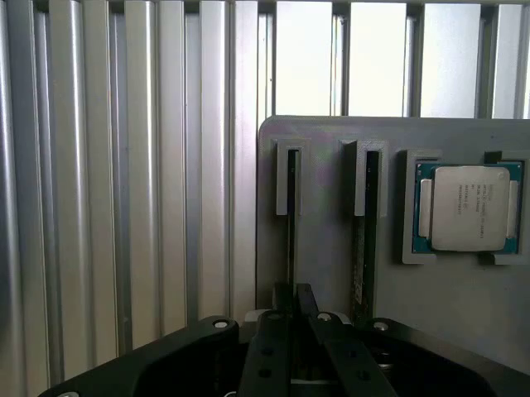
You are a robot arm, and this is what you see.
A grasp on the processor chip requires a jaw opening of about 3.8 cm.
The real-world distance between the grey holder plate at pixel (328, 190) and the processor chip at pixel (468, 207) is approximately 6.8 cm.
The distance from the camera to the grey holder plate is 17.1 cm.
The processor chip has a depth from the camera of 15.7 cm.
